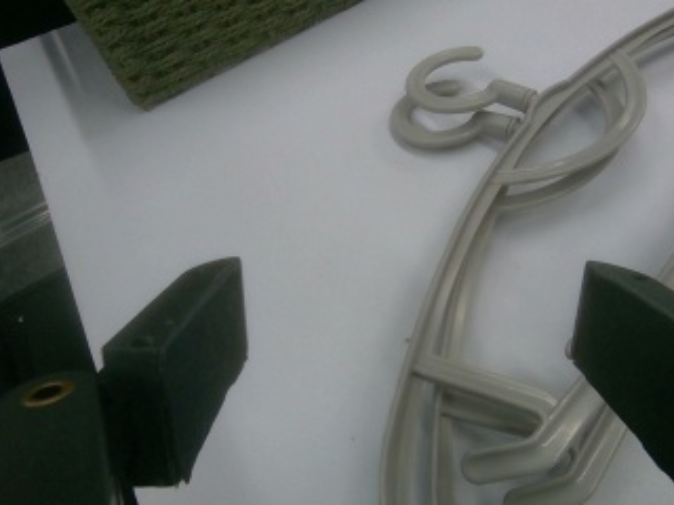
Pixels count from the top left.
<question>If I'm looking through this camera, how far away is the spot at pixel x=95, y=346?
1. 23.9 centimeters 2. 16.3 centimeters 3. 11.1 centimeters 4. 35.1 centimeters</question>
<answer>1</answer>
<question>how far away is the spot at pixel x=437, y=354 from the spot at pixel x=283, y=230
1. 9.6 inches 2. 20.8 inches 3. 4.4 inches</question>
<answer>3</answer>
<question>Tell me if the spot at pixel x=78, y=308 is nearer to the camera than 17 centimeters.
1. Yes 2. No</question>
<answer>2</answer>
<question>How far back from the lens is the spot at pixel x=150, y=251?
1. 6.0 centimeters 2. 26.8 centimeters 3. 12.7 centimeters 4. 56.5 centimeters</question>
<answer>2</answer>
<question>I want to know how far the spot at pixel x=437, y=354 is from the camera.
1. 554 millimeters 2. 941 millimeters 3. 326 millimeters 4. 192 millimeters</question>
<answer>4</answer>
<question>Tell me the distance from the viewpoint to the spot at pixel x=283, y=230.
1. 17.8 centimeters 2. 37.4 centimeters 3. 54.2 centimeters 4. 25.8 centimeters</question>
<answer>4</answer>
